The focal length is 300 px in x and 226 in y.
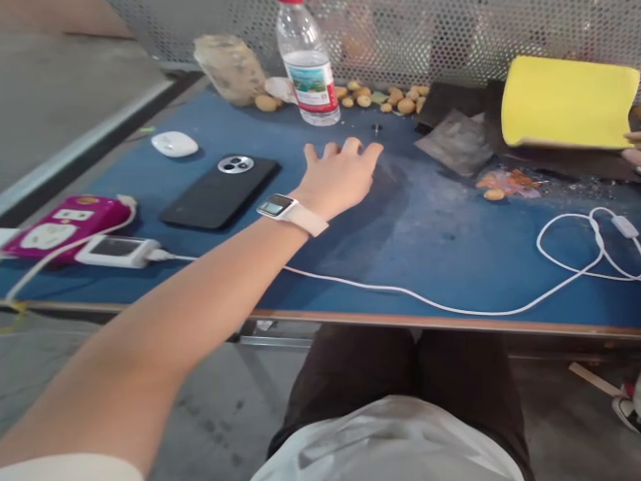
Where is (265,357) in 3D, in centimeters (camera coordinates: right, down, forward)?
(-15.9, 50.5, 114.9)

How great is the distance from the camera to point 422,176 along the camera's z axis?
1.371 ft

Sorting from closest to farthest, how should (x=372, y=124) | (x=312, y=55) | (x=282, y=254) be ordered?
(x=282, y=254) < (x=312, y=55) < (x=372, y=124)

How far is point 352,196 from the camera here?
14.28 inches

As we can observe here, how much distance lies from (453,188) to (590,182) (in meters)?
0.227

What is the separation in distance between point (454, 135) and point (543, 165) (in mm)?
158

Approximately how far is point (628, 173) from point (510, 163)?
0.183m

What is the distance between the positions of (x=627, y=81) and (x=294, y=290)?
2.139 feet

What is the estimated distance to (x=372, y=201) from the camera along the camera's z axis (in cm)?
40.6

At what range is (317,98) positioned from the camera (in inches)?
18.67

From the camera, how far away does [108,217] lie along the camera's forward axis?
0.439m

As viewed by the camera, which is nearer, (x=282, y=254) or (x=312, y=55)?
(x=282, y=254)

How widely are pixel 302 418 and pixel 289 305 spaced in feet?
0.999

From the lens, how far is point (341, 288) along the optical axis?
1.119 feet

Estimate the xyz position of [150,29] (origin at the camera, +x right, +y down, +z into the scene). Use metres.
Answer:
(-0.280, -0.488, 0.621)

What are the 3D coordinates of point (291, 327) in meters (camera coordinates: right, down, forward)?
(-0.087, 0.406, 1.203)

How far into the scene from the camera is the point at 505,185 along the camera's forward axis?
38.4cm

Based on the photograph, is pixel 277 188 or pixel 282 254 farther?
pixel 277 188

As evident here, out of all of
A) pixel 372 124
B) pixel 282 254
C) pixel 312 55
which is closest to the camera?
pixel 282 254

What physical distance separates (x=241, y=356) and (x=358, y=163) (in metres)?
1.040

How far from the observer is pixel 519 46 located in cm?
41.9

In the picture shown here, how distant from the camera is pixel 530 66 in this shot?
0.377m

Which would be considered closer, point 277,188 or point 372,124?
point 277,188
